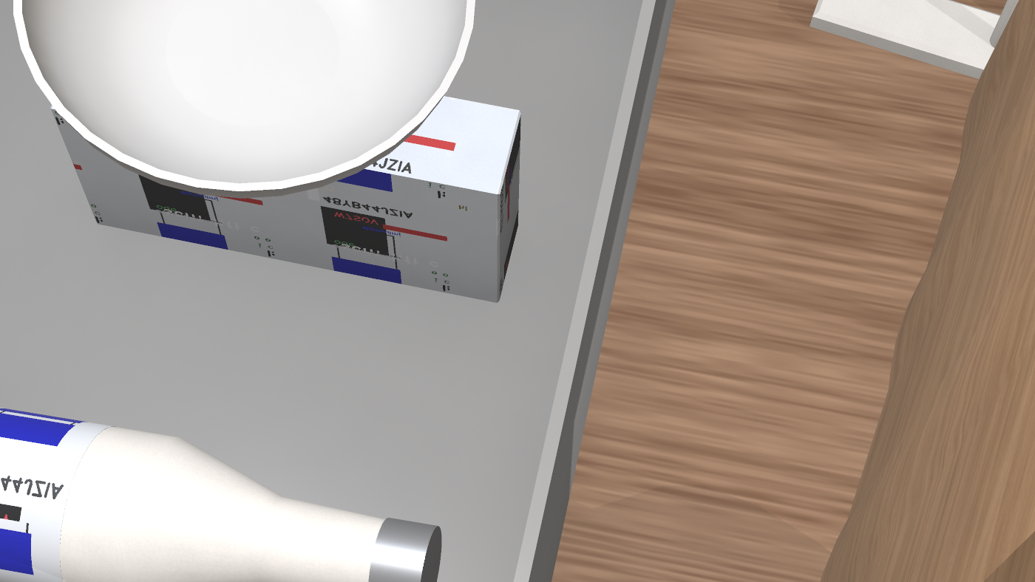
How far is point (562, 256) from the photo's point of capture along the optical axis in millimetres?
723

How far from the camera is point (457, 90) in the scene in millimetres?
757

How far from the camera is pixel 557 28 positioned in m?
0.77

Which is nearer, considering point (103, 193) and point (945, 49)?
point (103, 193)

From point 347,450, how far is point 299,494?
2.6 cm

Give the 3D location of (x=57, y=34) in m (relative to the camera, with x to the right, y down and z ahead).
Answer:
(-0.166, -0.093, 0.626)

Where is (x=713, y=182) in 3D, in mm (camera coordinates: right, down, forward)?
(84, -47, 742)

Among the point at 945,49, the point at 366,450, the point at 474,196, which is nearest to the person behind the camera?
the point at 474,196

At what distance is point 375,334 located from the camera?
70.9 centimetres

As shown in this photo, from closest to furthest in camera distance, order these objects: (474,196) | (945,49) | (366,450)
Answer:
1. (474,196)
2. (366,450)
3. (945,49)

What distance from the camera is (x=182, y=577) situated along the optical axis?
562 millimetres

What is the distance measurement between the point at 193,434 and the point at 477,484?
0.12 meters

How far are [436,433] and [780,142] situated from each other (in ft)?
0.65

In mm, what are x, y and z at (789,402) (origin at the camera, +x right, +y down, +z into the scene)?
(110, 45, 700)

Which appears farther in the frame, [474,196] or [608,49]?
[608,49]

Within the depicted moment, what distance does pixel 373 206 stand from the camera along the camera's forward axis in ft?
2.18

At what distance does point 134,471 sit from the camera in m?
0.56

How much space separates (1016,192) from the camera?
1.298 feet

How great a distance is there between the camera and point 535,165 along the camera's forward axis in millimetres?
742

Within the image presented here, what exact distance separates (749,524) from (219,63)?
0.886 ft

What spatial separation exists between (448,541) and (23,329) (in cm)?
19.7

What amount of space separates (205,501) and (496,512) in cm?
14.8

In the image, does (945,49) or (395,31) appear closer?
(395,31)
